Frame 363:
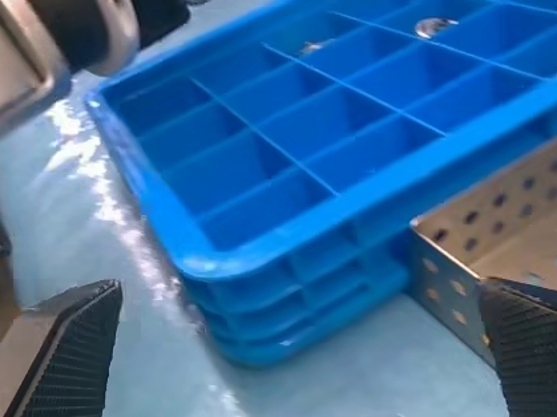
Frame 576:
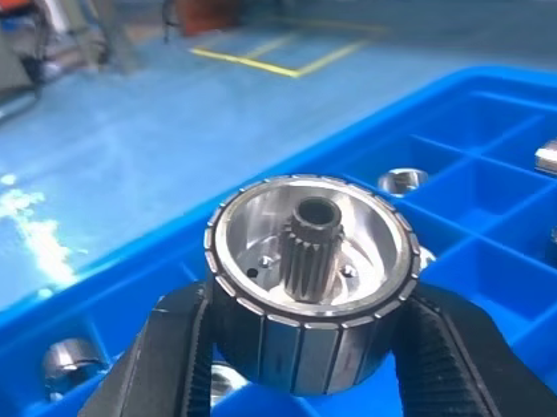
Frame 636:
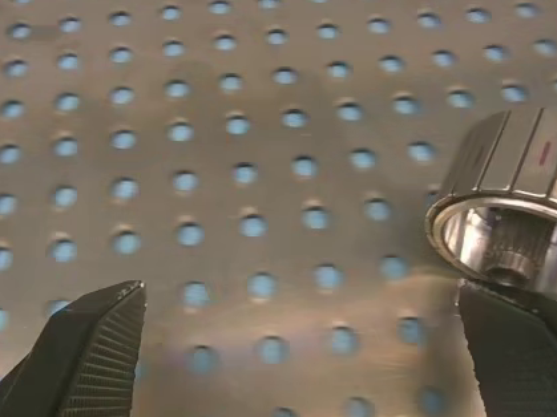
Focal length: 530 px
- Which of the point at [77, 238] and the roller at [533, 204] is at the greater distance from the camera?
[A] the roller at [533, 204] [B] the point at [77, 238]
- B
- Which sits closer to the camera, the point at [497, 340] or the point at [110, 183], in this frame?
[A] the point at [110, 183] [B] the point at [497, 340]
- B
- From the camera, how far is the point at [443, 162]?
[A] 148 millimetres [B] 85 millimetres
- A
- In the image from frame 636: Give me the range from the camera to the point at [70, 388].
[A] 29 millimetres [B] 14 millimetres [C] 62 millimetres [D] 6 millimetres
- C
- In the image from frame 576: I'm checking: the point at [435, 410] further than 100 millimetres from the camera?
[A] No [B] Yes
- A
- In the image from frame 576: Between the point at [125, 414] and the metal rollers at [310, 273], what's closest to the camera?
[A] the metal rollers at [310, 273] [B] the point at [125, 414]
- B
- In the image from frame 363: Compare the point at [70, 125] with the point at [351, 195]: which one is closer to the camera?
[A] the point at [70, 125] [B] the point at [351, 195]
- B
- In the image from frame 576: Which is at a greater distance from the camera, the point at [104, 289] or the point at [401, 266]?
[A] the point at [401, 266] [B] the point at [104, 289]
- B
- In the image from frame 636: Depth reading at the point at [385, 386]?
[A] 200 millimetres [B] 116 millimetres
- B
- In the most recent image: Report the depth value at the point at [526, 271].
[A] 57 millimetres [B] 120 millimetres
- B
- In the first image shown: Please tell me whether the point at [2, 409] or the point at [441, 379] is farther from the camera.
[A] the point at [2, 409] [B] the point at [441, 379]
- B
